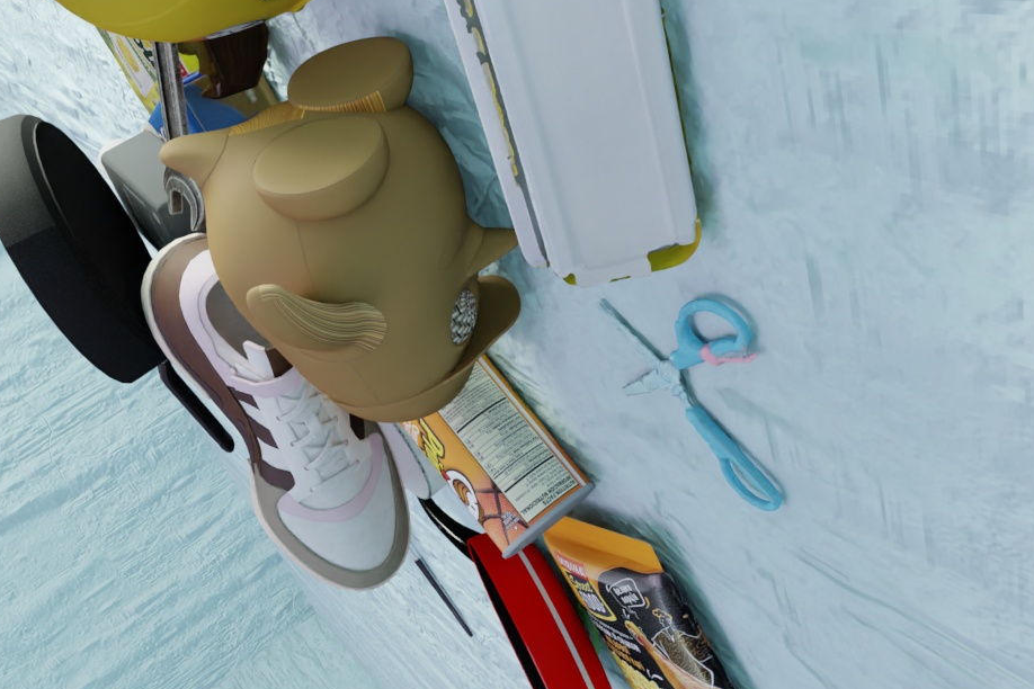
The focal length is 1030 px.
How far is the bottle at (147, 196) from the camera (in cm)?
81.0
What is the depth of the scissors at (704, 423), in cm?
48.3
